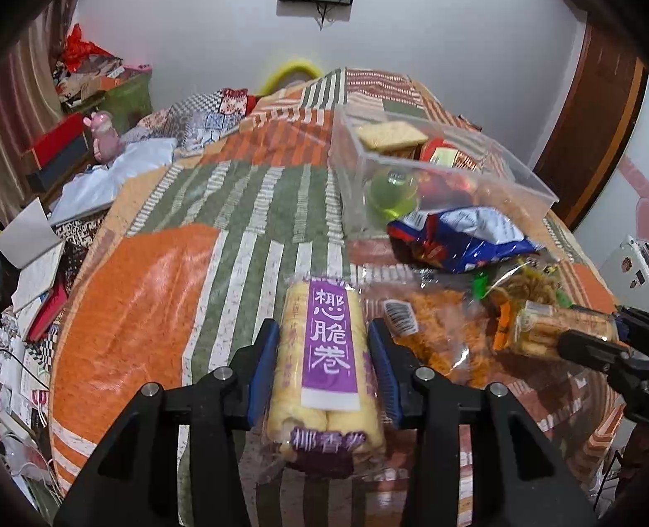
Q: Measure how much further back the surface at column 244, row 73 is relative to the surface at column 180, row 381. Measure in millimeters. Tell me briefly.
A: 1052 mm more distance.
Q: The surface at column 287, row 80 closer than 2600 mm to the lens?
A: Yes.
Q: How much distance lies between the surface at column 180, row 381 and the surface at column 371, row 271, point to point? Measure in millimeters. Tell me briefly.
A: roughly 157 mm
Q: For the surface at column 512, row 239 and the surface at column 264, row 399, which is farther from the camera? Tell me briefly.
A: The surface at column 512, row 239, it's more distant.
